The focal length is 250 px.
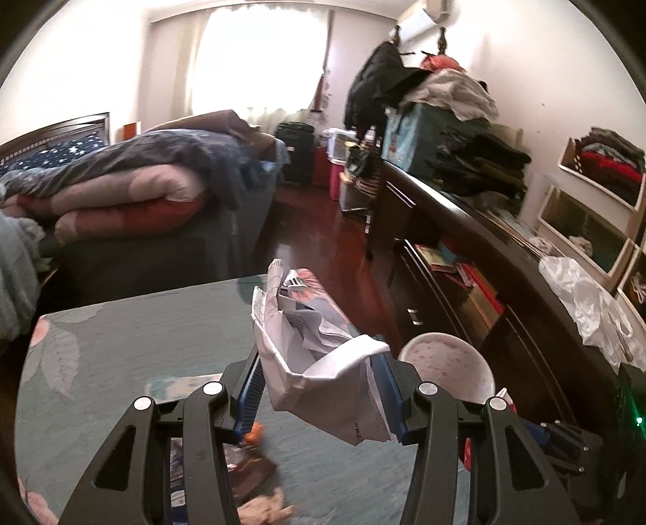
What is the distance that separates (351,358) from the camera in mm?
83

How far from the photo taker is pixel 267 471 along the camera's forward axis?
0.545 feet

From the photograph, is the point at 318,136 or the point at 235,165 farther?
the point at 318,136

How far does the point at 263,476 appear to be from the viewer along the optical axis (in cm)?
16.1

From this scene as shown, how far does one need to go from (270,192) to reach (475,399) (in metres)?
1.499

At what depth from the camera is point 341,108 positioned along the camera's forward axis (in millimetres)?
2463

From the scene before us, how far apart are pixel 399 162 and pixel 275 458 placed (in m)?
1.178

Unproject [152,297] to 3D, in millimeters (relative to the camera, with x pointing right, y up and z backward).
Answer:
(-279, -33, -346)

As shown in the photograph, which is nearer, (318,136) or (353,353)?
(353,353)

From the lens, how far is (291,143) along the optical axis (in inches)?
94.65

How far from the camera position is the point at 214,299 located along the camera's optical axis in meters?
0.369

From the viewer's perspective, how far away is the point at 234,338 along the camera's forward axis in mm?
314

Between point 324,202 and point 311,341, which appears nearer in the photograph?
point 311,341

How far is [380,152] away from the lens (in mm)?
1398

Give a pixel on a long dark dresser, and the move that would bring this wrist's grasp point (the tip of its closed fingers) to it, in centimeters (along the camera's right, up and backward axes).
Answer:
(477, 250), offset (41.3, 10.4, -42.1)

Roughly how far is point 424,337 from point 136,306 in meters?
0.545

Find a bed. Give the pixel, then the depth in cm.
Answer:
[133,242], 48.9 cm

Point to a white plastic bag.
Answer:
[582,299]

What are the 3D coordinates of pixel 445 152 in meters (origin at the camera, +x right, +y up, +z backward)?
(0.438, 0.432, -0.696)

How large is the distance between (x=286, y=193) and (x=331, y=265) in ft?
4.465

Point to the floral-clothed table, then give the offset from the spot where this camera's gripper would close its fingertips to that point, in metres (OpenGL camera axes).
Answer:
(121, 335), offset (-0.290, -0.051, -0.139)
